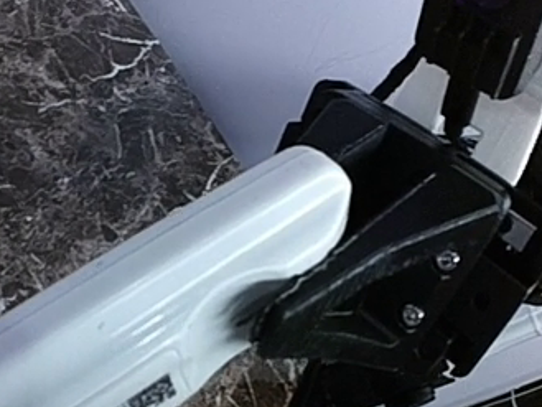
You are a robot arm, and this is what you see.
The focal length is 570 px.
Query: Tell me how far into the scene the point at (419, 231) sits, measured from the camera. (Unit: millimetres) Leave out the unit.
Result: 142
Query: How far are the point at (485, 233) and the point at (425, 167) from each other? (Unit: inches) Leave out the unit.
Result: 1.0
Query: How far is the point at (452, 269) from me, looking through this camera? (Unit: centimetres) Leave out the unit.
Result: 15.9
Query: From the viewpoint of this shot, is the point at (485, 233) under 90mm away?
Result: nope
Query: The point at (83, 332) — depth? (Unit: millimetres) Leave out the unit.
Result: 97
